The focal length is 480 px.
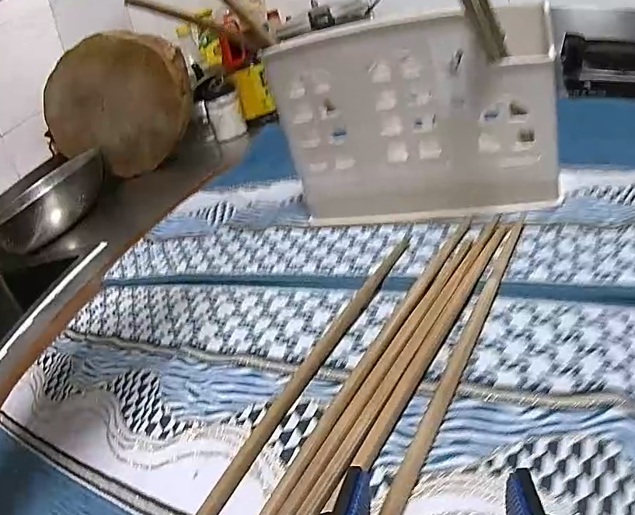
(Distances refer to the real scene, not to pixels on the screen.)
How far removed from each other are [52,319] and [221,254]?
235 mm

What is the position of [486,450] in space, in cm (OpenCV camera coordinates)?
(6.5, 7.5, 16.9)

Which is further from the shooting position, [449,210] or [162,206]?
[162,206]

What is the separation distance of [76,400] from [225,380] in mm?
132

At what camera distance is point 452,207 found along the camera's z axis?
326mm

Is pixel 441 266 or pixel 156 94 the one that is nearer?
pixel 441 266

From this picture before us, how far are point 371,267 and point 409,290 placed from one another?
0.041 metres

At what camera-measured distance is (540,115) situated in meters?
0.274

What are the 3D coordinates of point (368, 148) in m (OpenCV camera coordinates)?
(0.033, -0.076, 0.325)

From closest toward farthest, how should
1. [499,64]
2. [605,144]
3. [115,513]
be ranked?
1. [115,513]
2. [499,64]
3. [605,144]

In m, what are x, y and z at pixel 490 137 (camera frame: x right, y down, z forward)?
(0.108, -0.082, 0.293)

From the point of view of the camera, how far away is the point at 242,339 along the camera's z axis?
287 mm

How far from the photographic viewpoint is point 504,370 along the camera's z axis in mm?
199

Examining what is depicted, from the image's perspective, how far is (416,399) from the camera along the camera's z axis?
0.204m

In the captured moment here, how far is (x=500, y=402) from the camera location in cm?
18.5

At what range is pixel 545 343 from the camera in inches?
8.06

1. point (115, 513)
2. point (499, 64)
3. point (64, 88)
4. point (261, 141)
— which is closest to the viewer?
point (115, 513)

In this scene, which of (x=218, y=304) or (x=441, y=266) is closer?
(x=441, y=266)

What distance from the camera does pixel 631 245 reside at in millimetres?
240

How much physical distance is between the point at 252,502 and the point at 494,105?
0.262m

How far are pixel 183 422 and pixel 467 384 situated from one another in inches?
5.93

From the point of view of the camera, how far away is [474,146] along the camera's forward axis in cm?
29.8

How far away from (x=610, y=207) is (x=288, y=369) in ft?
0.774
